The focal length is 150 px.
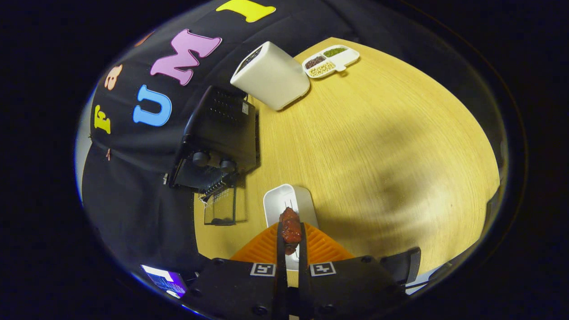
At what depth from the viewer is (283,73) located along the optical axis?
0.855ft

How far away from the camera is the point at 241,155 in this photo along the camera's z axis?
31.3 cm

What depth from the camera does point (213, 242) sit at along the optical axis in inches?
18.40

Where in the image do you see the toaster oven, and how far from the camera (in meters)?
(217, 132), 0.287 meters

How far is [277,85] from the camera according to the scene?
0.282 meters

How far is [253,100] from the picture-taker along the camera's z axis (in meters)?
0.529

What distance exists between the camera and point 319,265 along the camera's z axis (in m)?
0.061

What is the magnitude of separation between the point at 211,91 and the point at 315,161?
343 millimetres

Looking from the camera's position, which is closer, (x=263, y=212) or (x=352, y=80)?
(x=352, y=80)

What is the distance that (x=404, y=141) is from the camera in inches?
5.92

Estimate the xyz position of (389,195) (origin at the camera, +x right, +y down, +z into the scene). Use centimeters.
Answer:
(13.2, 5.0, 14.8)

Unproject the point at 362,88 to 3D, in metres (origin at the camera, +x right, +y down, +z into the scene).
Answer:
(0.143, -0.154, 0.217)

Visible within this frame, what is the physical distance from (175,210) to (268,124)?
107.0cm

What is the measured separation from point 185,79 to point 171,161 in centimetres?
75.6

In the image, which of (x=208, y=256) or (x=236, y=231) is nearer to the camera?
(x=236, y=231)

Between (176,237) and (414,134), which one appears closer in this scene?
(414,134)

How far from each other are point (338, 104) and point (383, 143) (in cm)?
12.5

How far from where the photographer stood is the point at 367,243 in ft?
0.470
